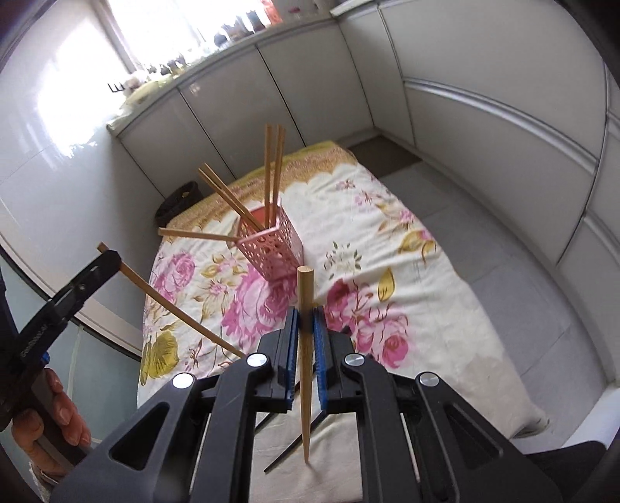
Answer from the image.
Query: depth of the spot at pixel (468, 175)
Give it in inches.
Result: 24.5
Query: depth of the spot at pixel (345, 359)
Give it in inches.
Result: 3.1
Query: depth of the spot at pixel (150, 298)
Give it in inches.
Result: 19.6
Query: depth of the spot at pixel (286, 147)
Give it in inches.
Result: 44.5
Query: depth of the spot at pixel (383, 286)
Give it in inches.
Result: 12.0
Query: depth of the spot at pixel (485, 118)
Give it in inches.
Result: 16.1
